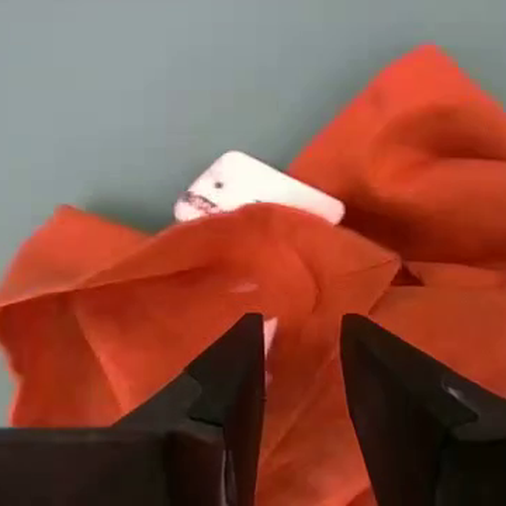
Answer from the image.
Q: Distance, please: fingertips to the crumpled towel @ column 467, row 267. (Unit: centimetres) Round it. Number only.
A: 7
Q: do i go right to grab the white tag @ column 259, row 187? (yes/no)
A: No
Q: Determine, in the wrist camera frame, whether the TCP must shift up or down to point straight at the white tag @ column 259, row 187.
A: up
Q: Is the white tag @ column 259, row 187 beyond where the jaws end up after a 10 cm advance along their pointing direction? (yes/no)
A: No
